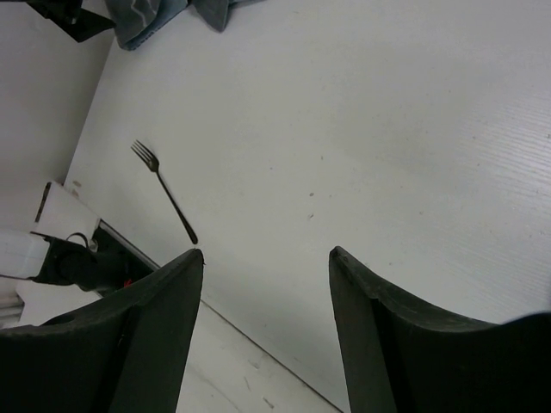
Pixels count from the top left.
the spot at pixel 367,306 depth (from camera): 85 mm
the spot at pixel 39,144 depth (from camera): 681 mm
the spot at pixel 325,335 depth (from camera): 402 mm
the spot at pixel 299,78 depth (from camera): 442 mm
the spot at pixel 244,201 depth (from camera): 475 mm
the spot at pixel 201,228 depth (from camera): 512 mm
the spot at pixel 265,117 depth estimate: 465 mm
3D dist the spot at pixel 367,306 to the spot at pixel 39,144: 796 mm
